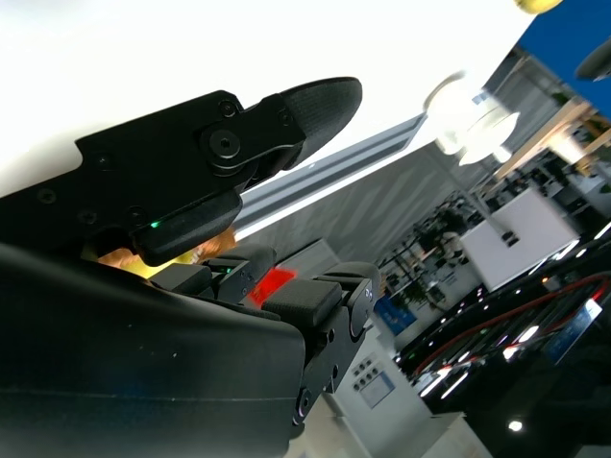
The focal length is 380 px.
[INFO] camera depth of the point at column 418, row 262: 5.483 metres
[INFO] line length the point at column 66, row 310 to the point at column 418, row 262: 5.702 metres
[INFO] true distance the point at column 397, row 427 to the point at column 285, row 17: 3.824 metres
[INFO] distance from camera to the point at column 66, row 310: 0.052 metres
[INFO] depth to the point at column 193, row 327: 0.065 metres
[INFO] nearest to cam (the point at column 397, row 427|the point at column 285, row 17): the point at column 285, row 17
[INFO] the point at column 361, row 140 observed depth: 0.550 metres
